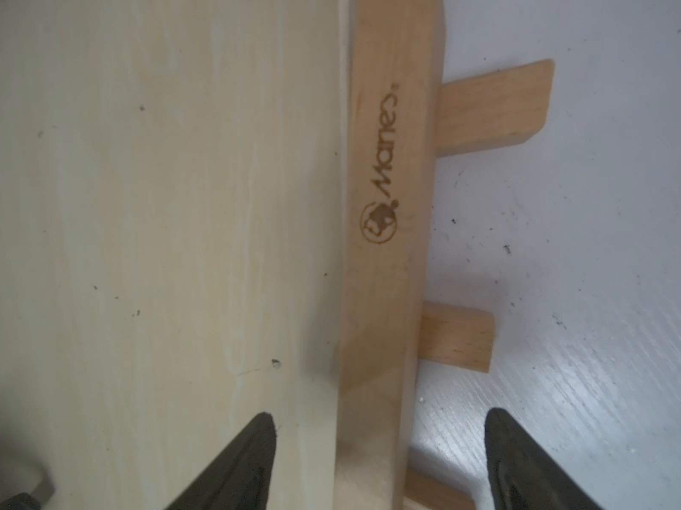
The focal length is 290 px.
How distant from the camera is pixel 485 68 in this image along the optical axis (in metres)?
0.11

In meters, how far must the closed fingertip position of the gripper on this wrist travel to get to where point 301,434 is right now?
0.06

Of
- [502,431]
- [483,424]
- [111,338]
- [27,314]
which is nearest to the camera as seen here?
[502,431]

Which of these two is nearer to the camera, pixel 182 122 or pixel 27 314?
pixel 182 122

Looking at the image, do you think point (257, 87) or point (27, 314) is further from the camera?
point (27, 314)

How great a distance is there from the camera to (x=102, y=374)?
189mm

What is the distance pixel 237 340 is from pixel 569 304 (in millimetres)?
147

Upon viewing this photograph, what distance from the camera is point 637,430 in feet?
0.31

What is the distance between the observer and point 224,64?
0.14 metres

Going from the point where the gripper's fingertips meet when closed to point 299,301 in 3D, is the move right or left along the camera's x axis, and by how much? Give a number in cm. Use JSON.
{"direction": "left", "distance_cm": 2.8}

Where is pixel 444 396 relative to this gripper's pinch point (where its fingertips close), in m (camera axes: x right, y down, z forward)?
(0.034, 0.002, 0.024)

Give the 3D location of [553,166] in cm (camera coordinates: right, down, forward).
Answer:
(7.7, -3.0, 10.0)

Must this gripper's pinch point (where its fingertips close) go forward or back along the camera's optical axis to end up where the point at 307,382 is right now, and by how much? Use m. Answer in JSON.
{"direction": "forward", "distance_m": 0.046}

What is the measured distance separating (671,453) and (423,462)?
0.09 meters

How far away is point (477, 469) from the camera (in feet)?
0.37

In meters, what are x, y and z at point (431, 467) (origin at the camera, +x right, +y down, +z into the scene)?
(0.040, 0.086, 0.119)

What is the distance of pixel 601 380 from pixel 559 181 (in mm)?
68

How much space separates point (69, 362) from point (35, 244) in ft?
0.26

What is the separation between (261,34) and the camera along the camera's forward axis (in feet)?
0.44

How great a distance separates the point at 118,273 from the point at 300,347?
0.409 ft

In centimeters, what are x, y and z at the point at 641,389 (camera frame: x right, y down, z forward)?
(10.5, 4.4, 9.3)

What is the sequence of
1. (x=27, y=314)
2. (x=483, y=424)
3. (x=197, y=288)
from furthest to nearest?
(x=27, y=314) → (x=197, y=288) → (x=483, y=424)

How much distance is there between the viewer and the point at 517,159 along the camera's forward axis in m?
0.10

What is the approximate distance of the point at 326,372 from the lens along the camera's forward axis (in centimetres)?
13.5

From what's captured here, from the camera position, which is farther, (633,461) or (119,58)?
(119,58)

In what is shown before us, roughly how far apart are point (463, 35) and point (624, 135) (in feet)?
0.21

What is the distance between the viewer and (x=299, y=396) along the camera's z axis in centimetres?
14.0
